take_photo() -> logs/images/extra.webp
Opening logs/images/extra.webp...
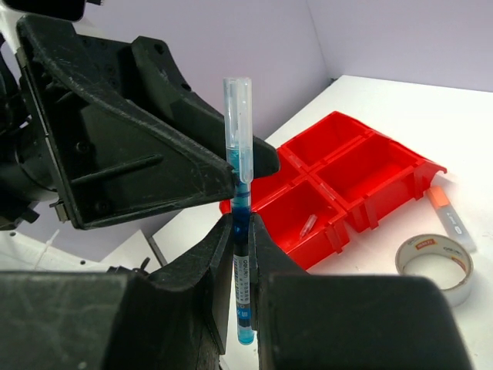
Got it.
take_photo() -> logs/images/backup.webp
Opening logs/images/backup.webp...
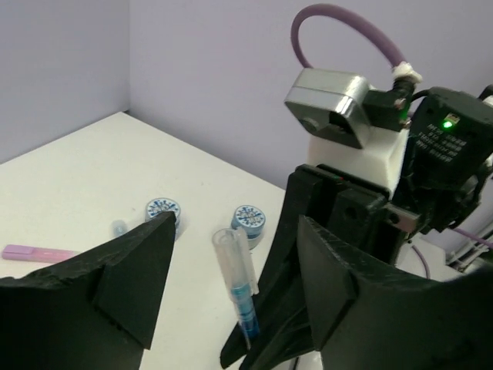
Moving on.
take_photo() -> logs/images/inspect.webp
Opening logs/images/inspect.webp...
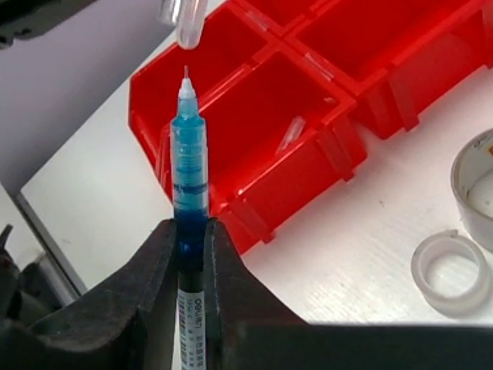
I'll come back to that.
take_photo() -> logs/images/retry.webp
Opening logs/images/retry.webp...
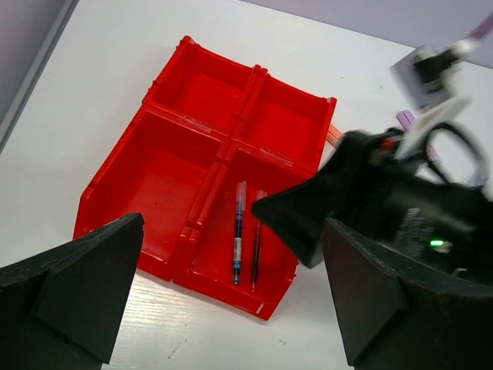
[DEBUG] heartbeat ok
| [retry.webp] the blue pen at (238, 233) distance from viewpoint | 43.6 cm |
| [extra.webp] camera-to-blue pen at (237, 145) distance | 12.8 cm |
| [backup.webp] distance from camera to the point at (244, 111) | 78.2 cm |
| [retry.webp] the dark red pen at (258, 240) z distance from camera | 43.9 cm |
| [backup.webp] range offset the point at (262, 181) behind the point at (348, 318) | 73.7 cm |
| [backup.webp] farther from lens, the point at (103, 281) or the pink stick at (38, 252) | the pink stick at (38, 252) |
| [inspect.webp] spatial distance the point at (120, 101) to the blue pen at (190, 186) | 58.8 cm |
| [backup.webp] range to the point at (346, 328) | 7.6 cm |
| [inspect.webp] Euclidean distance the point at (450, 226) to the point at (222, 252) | 32.1 cm |
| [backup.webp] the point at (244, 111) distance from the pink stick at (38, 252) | 53.7 cm |
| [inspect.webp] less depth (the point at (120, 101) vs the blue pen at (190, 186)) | the blue pen at (190, 186) |
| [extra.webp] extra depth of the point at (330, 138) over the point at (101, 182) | 50.5 cm |
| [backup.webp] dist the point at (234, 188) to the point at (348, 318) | 68.8 cm |
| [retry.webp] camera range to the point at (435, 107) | 20.2 cm |
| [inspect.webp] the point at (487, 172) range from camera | 39.8 cm |
